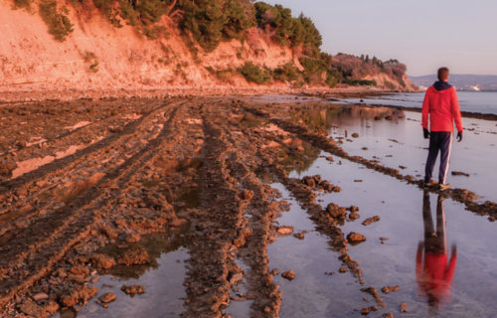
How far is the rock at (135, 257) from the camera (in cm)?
416.4
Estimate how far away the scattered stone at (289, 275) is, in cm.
393.2
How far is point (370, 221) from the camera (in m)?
5.625
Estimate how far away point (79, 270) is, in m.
3.856
